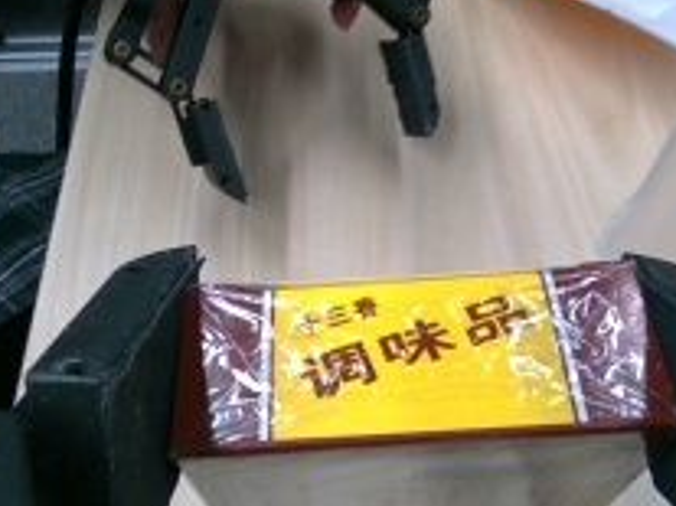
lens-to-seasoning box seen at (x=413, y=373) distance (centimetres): 8.3
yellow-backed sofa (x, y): Not found
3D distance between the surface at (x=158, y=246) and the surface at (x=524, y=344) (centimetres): 22.5
